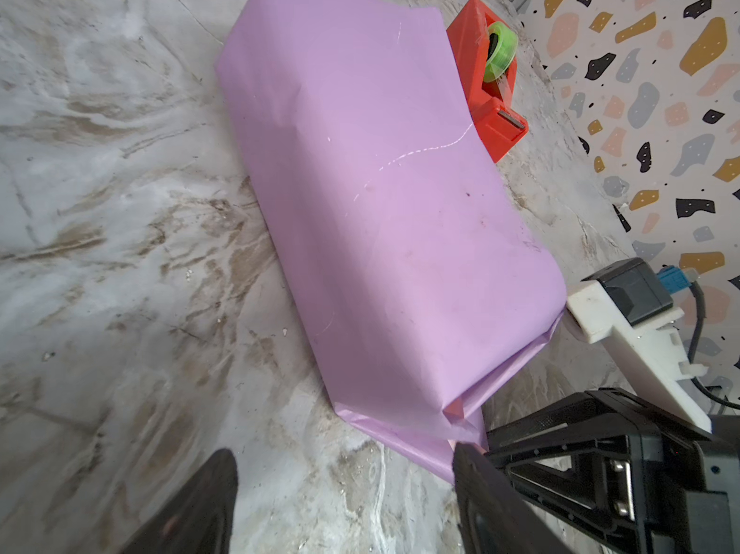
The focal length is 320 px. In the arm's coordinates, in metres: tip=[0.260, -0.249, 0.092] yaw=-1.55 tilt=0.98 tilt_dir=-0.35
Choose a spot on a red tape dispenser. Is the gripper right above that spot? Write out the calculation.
Red tape dispenser: at (488, 87)
Spot straight below the gripper: (264, 457)
Gap right in the picture ≈ 0.163 m
Gap up in the picture ≈ 0.289 m
Picture right, in the arm's axes = (cos(yaw), sin(yaw)) = (cos(-1.55), sin(-1.55)) = (0.021, -1.000)
Picture up, in the arm's axes = (-sin(yaw), cos(yaw)) = (1.000, 0.021)
Move = gap right × picture right + gap up × picture up = 0.163 × (0.021, -1.000) + 0.289 × (1.000, 0.021) = (0.292, -0.157) m
New position = tip + move = (0.260, -0.249) + (0.292, -0.157) = (0.552, -0.406) m
Distance to move = √(0.292² + (-0.157)²) = 0.332 m
Lined up (within 0.02 m)? 0.332 ≥ 0.02, so no
